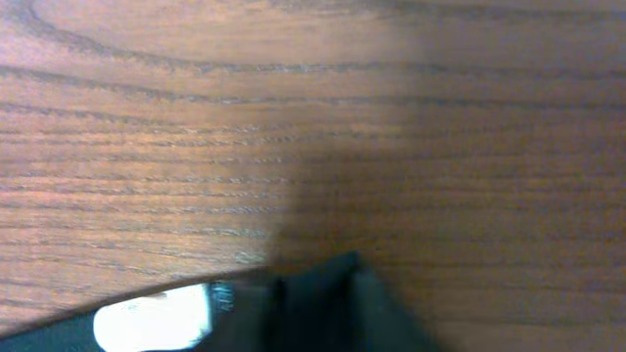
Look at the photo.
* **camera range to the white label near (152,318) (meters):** 0.11
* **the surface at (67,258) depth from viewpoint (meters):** 0.12
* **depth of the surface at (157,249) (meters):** 0.11
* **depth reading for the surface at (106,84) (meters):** 0.12
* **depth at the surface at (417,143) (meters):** 0.11
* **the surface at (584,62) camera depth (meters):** 0.10
